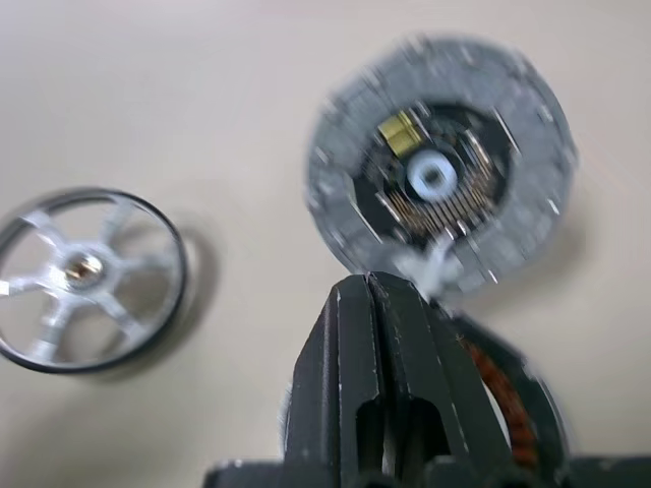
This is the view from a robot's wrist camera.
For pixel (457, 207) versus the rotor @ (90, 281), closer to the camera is pixel (457, 207).
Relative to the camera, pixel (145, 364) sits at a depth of 0.18 metres.
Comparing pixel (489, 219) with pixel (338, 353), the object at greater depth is pixel (489, 219).
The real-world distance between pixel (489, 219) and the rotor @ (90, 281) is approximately 0.18 metres.
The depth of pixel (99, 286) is 0.19 metres.
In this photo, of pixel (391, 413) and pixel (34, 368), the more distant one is pixel (34, 368).
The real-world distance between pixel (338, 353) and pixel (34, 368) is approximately 0.17 metres.
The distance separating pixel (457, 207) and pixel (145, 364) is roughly 0.15 metres.
